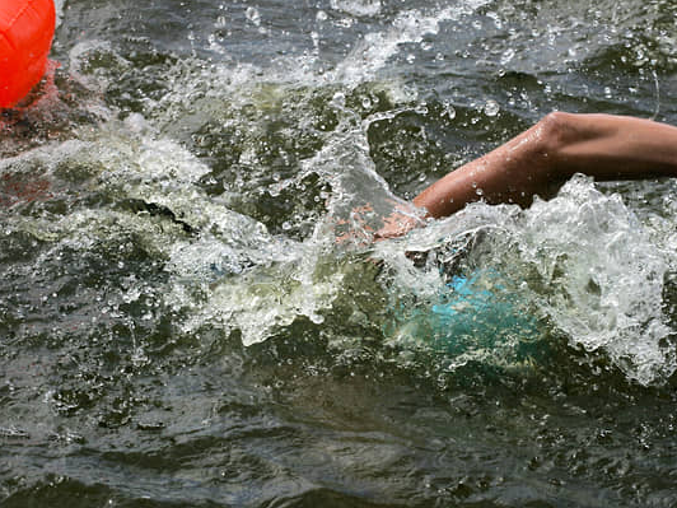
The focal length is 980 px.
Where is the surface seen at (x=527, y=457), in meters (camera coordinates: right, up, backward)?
(0.66, -0.71, -3.38)

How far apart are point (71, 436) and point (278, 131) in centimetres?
270

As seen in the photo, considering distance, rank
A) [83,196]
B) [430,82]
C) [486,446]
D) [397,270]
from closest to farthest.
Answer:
1. [486,446]
2. [397,270]
3. [83,196]
4. [430,82]

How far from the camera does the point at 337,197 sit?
4.61 m

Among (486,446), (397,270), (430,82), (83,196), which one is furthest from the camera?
(430,82)

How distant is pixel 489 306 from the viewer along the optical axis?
3.98 meters

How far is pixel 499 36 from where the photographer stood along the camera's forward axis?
6.91 metres

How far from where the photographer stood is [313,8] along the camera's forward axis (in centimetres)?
752

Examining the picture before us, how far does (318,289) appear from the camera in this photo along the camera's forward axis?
422cm

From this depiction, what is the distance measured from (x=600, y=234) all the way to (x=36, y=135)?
3.12m

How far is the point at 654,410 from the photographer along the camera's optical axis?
11.9ft

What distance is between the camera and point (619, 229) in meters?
4.06

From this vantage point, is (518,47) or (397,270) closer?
(397,270)

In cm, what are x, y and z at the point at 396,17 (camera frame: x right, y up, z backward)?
(43, 176, -730)

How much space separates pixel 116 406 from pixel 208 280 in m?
0.88

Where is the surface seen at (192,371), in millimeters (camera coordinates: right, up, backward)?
(-562, -453, -3855)

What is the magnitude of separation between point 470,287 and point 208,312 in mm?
1104

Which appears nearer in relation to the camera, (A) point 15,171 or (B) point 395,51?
(A) point 15,171

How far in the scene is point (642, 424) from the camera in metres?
3.55

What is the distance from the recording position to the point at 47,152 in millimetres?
5376

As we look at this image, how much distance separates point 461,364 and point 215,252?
1308mm

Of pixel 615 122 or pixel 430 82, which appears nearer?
pixel 615 122

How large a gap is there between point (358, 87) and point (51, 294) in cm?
267
